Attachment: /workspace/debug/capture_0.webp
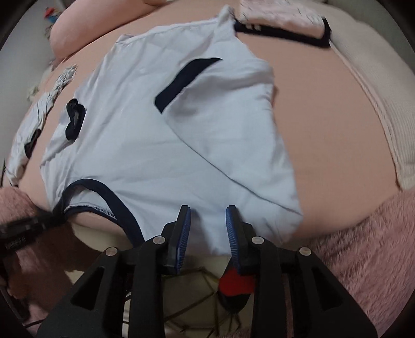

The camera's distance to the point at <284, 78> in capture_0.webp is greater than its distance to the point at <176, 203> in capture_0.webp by 60 mm.
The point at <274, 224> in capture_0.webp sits 105 mm from the camera.
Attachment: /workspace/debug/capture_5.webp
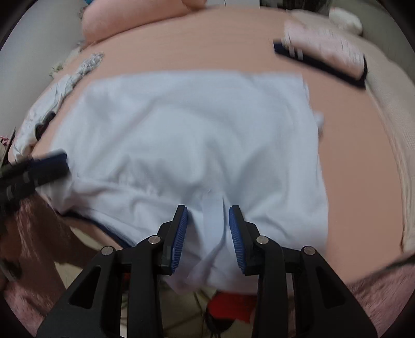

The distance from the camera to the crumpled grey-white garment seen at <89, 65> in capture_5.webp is 346 mm.
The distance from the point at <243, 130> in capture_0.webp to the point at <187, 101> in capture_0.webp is 58 mm.
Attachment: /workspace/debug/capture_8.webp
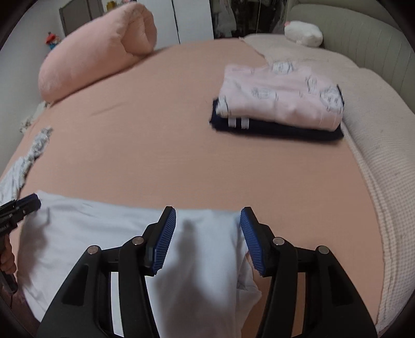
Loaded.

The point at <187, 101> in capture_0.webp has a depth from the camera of 140 mm.
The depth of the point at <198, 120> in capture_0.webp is 142 mm.
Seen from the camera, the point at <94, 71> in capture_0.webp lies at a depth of 287 mm.
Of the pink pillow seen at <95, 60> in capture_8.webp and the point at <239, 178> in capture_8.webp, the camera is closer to the point at <239, 178> in capture_8.webp.
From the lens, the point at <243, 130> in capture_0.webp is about 132 mm away.
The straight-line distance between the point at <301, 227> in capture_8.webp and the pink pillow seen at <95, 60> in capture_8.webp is 916 mm.
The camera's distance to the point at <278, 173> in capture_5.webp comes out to 113 mm.
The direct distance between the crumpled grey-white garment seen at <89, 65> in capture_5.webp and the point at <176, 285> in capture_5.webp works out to 636 mm.
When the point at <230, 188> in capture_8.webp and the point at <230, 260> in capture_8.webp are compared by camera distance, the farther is the point at <230, 188> in capture_8.webp.
